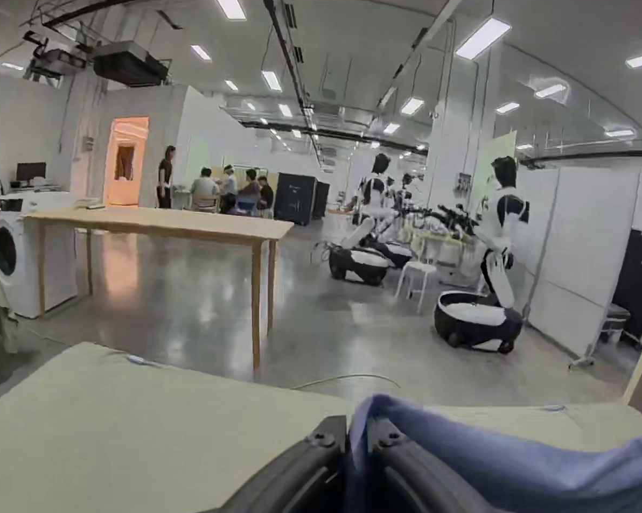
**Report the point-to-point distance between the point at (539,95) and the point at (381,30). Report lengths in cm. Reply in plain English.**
I'd say 412 centimeters.

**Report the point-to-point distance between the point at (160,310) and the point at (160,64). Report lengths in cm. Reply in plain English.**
I'd say 594 centimeters.

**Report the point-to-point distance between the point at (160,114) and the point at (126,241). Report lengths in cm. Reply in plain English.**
I'd say 313 centimeters.

